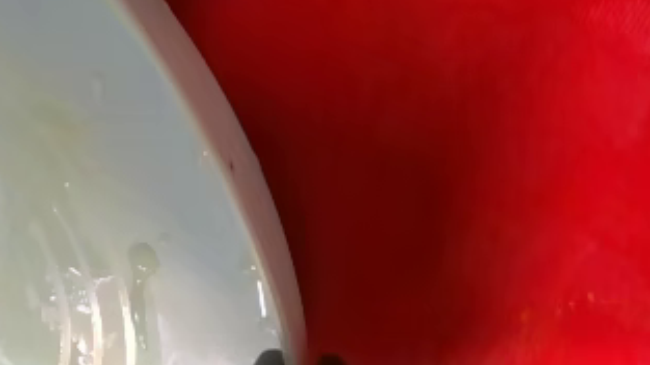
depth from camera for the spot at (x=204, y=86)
9.8 cm.

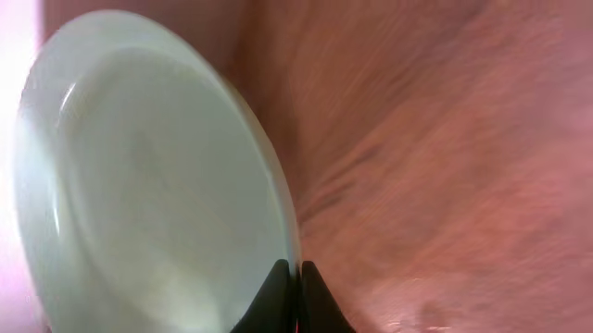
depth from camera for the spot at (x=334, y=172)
22.2 cm.

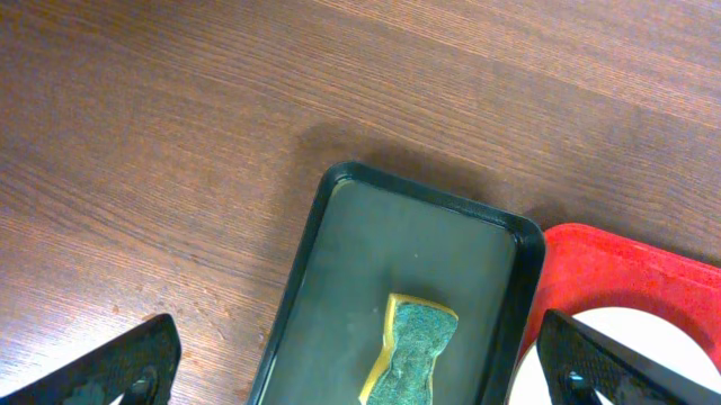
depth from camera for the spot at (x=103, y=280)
31.3 cm.

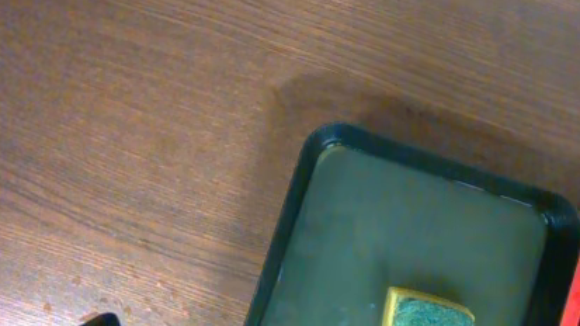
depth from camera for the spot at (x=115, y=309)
33.0 cm.

